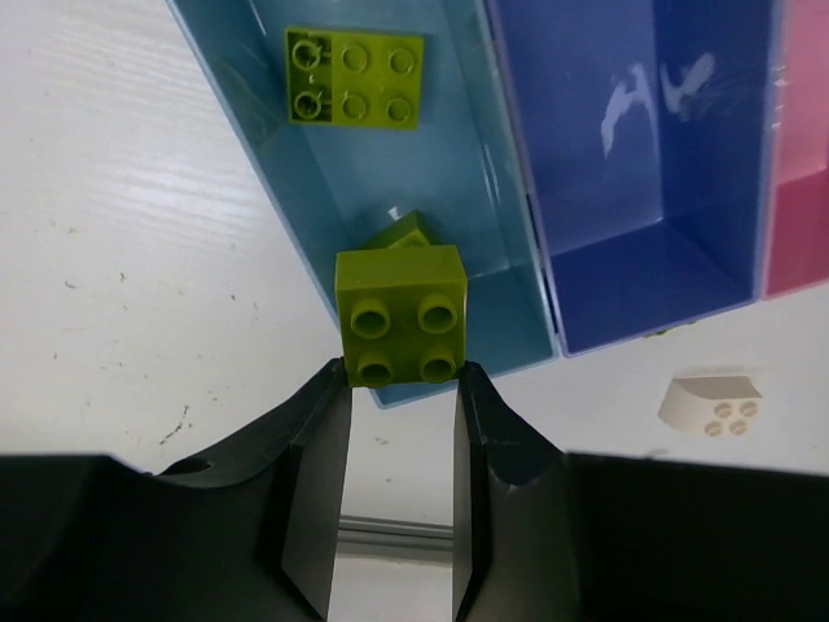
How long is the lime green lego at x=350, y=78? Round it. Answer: Around 5 centimetres long.
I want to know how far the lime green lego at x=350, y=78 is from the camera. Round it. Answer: The lime green lego at x=350, y=78 sits about 18 centimetres away.
